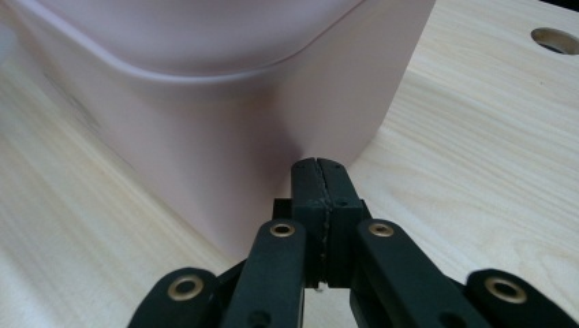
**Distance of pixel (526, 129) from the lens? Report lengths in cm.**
Pixel (526, 129) sits about 22.6 cm away.

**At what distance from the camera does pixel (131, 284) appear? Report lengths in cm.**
About 15.0 cm from the camera.

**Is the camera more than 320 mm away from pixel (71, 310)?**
no

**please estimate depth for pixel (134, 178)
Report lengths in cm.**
The camera is 18.7 cm from pixel (134, 178).

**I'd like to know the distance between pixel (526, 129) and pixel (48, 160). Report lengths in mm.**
341 mm or so.

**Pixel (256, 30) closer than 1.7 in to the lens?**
no

